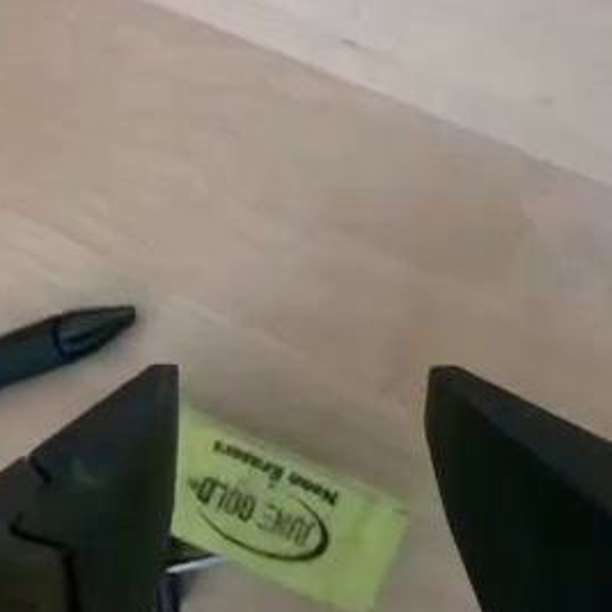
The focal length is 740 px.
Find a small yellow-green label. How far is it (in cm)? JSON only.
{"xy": [280, 512], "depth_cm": 12.5}
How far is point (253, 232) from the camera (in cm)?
13.2
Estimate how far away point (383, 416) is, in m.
0.127
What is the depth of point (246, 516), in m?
0.126
